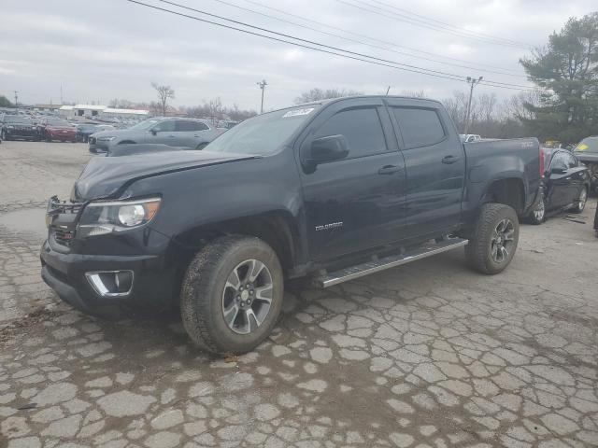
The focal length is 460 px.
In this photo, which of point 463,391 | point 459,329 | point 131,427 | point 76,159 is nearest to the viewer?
point 131,427

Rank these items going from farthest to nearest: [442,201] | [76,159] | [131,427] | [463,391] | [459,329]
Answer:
[76,159], [442,201], [459,329], [463,391], [131,427]

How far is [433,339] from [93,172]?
9.61 ft

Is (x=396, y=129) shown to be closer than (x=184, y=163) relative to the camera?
No

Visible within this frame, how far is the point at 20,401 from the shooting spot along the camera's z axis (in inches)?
106

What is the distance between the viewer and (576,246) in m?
7.34

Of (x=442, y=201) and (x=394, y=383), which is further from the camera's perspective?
(x=442, y=201)

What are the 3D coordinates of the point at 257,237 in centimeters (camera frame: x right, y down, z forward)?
(-31, 10, 345)

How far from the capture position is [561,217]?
1038 centimetres

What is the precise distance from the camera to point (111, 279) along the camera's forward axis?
2941 millimetres

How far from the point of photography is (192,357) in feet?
10.7

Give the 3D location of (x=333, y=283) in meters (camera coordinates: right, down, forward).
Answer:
(0.27, 0.47, 3.64)

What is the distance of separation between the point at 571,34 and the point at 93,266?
41.0 meters

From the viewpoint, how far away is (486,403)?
281 cm

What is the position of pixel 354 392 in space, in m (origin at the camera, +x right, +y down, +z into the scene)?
(0.35, 1.06, 2.88)

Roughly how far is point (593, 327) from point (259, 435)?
3238 millimetres

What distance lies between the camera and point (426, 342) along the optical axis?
3611 millimetres

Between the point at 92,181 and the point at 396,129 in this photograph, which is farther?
the point at 396,129

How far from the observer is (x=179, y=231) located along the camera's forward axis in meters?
2.96

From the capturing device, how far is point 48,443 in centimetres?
234

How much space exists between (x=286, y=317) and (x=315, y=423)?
1494mm

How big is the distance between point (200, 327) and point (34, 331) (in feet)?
4.98

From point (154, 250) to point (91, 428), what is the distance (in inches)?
41.4
